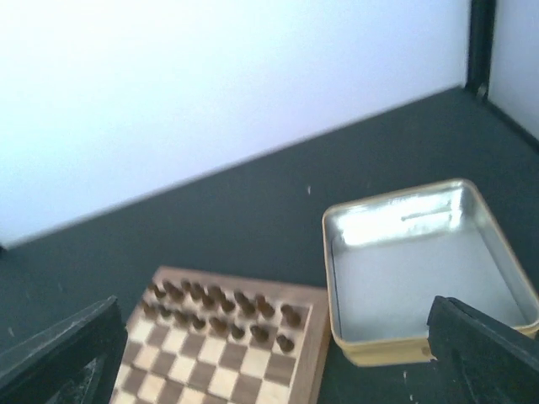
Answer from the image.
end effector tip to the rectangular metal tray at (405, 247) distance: 0.368 m
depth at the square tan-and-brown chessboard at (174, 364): 0.401 m
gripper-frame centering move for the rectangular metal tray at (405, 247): right by 0.170 m and down by 0.163 m
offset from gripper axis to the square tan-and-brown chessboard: left by 0.119 m and down by 0.282 m
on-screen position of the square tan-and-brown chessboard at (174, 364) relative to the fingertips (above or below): below
